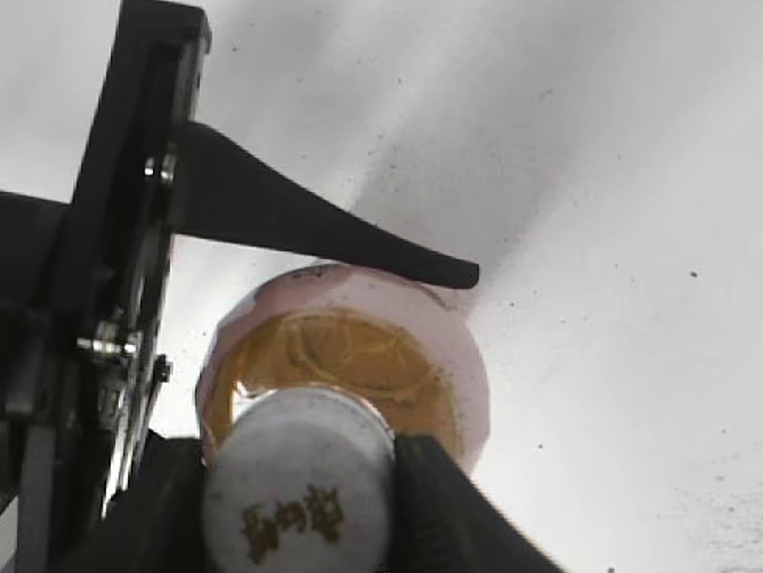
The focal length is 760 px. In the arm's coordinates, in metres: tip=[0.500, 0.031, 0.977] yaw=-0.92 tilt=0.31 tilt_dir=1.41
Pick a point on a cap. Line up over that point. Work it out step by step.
Cap: pixel (297, 519)
Spot straight below the gripper: (302, 495)
Error right in the image ≈ 0.002 m
Error up in the image ≈ 0.003 m
Image right, in the arm's axes = (cos(yaw), sin(yaw)) = (cos(-0.92), sin(-0.92)) = (0.606, -0.796)
Image up, in the arm's axes = (-sin(yaw), cos(yaw)) = (0.796, 0.606)
Move = error right × image right + error up × image up = 0.002 × (0.606, -0.796) + 0.003 × (0.796, 0.606) = (0.004, 0.000) m
Target = tip + move = (0.500, 0.031) + (0.004, 0.000) = (0.504, 0.031) m
Length of the move = √(0.004² + 0.000²) = 0.004 m
Lined up before moving (within 0.02 m)? 0.004 < 0.02, so yes
